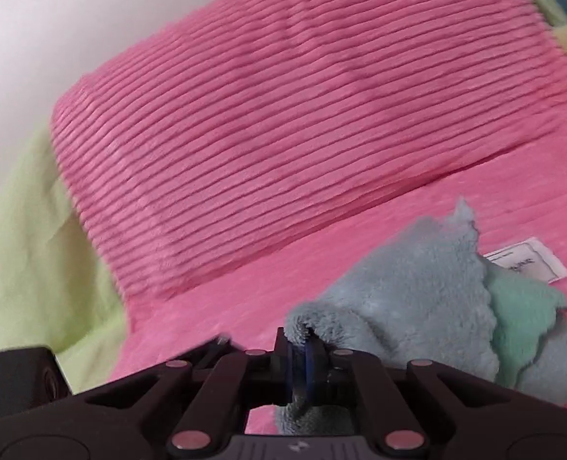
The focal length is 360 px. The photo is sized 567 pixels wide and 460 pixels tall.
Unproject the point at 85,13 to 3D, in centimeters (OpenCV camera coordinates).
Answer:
(-46.3, -51.2, 65.8)

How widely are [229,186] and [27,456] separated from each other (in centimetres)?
50.2

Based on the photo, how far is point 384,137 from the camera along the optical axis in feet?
1.61

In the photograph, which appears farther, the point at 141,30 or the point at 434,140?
the point at 141,30

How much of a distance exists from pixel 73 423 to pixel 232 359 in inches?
1.77

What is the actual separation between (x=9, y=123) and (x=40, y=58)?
7.32 inches

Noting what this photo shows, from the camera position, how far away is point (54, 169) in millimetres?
622

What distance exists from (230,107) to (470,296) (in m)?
0.46

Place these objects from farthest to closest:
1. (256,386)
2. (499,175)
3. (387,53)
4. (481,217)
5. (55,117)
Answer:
(55,117) → (387,53) → (499,175) → (481,217) → (256,386)

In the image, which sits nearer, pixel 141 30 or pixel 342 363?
pixel 342 363

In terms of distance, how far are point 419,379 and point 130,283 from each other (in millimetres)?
625

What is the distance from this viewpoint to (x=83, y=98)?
1.823 feet

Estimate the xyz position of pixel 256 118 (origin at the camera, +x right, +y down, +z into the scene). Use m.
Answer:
(-0.039, -0.161, 0.513)

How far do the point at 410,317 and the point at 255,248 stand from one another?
0.43m

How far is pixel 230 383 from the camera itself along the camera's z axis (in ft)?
0.25

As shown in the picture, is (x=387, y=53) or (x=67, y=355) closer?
(x=387, y=53)

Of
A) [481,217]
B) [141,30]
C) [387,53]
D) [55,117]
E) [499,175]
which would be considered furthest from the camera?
[141,30]

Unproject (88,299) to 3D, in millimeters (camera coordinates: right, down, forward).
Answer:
(-432, 147, 719)

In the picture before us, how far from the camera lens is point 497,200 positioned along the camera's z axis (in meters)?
0.36

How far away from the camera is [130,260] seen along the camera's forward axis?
0.60 meters

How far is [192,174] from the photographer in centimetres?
53.8

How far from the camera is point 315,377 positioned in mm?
91

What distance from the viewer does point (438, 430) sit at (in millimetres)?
62
